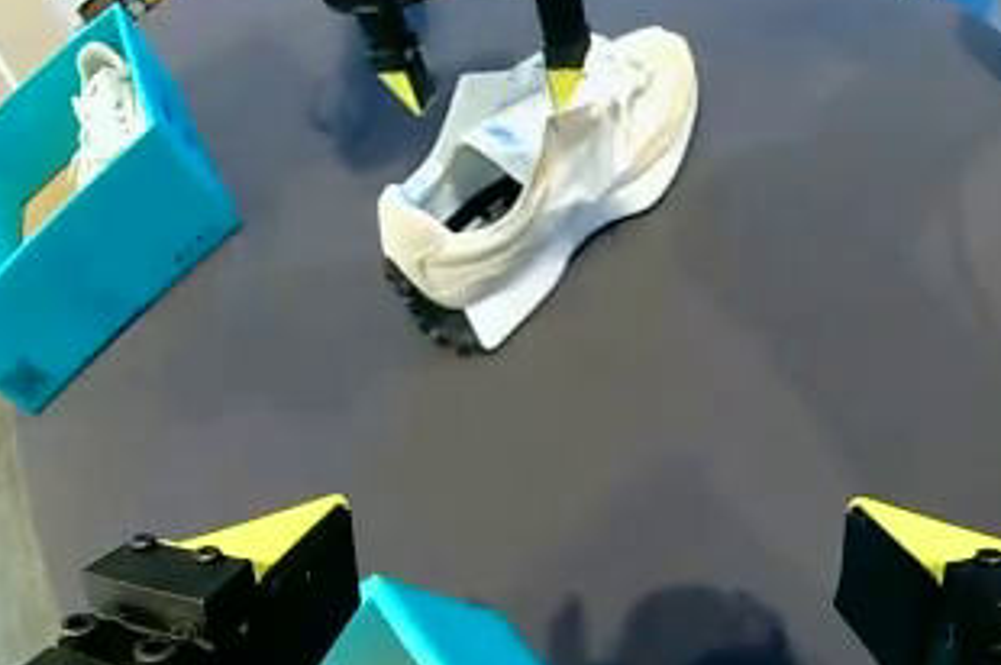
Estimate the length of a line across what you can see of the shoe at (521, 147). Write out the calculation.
Real span: about 13.4 cm
Edges: (460, 81), (595, 229)
Span in pixels = sqrt((595 - 460)^2 + (229 - 81)^2) = 200 px
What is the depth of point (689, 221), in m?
0.484
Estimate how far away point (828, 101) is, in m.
0.529
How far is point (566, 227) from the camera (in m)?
0.444
